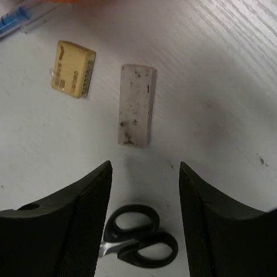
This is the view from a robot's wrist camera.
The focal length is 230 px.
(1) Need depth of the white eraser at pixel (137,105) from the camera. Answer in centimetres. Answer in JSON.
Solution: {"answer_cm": 14.8}
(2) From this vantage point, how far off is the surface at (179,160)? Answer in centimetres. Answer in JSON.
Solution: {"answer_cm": 16.2}
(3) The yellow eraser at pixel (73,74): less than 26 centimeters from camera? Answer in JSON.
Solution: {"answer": true}
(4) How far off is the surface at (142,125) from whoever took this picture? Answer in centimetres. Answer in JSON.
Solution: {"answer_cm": 15.1}
